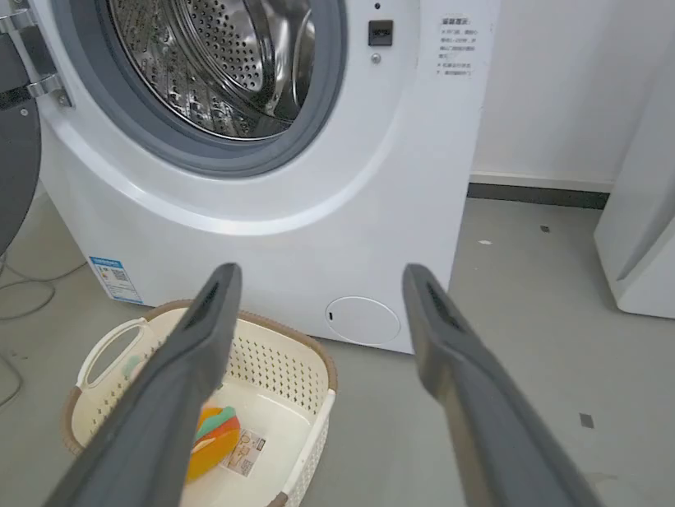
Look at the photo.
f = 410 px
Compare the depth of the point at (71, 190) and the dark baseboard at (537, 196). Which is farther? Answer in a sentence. The dark baseboard at (537, 196) sits farther back.
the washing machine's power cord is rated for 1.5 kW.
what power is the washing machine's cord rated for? 1.5 kW
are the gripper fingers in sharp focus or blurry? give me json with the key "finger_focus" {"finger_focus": "blurry"}
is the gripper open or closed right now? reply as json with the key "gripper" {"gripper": "open"}
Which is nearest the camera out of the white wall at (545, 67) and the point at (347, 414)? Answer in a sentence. The nearer one is the point at (347, 414).
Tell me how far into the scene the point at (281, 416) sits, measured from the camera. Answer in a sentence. The camera is 58.4 cm from the point at (281, 416).
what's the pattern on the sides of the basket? rows of small holes
